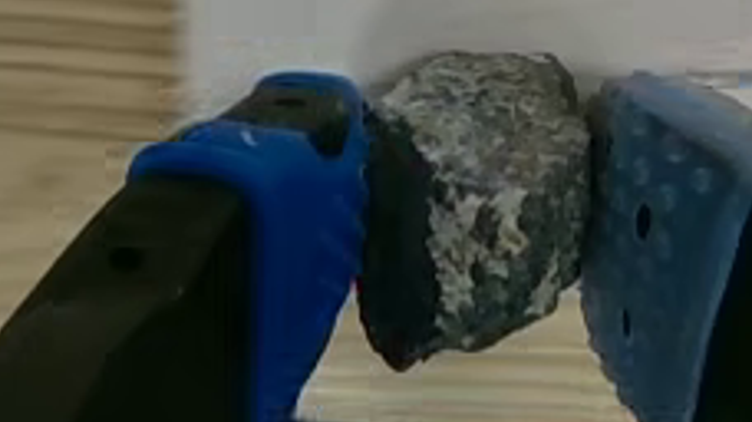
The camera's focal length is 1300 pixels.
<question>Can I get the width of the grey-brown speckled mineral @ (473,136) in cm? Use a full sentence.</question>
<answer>Edge to edge, the grey-brown speckled mineral @ (473,136) spans 2.5 centimeters.</answer>
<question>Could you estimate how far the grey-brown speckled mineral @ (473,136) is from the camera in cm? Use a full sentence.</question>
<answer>The grey-brown speckled mineral @ (473,136) has a depth from the camera of 14.6 centimeters.</answer>
